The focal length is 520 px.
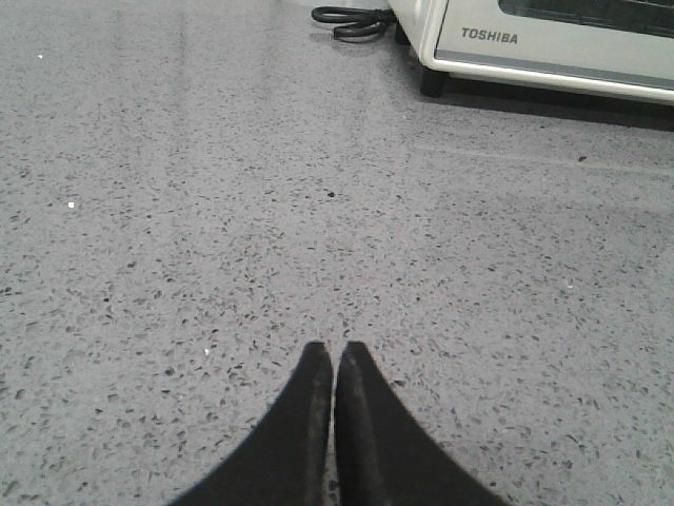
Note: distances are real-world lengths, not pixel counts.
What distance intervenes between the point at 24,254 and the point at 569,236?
0.24 m

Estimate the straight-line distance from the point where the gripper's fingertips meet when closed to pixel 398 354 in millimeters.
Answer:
69

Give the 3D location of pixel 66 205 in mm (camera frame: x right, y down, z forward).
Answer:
(-116, -12, 225)

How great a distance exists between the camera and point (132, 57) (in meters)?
0.38

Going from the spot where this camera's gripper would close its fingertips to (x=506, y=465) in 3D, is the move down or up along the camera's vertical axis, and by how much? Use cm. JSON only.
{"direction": "down", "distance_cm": 3.5}

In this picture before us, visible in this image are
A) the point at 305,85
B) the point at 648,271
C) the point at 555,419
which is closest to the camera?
the point at 555,419

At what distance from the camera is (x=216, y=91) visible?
35.1cm

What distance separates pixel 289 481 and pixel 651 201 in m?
0.31

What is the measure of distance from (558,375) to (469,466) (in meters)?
0.05

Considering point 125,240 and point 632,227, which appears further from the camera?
point 632,227

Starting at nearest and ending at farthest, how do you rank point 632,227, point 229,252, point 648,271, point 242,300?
1. point 242,300
2. point 229,252
3. point 648,271
4. point 632,227

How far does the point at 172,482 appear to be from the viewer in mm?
136

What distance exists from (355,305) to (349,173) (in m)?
0.10

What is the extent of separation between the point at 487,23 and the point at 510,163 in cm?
10.4

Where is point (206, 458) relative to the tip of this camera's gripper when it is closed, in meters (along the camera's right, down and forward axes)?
(-0.035, 0.028, 0.026)

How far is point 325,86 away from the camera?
0.39 metres

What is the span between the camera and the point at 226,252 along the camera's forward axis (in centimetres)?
21.4

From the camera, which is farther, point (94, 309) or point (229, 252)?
point (229, 252)

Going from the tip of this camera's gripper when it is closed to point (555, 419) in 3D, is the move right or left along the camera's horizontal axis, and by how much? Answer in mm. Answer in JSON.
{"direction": "right", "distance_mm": 70}

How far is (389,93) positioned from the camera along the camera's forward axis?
393 mm

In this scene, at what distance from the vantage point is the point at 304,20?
0.54 meters

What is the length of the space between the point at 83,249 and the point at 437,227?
0.508 ft

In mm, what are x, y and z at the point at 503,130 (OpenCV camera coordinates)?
(115, -71, 362)

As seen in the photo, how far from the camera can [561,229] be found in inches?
10.40

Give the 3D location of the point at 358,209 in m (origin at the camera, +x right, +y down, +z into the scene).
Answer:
(0.010, -0.011, 0.255)

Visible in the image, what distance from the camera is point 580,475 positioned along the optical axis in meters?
0.15

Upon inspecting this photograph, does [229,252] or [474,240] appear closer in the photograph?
[229,252]
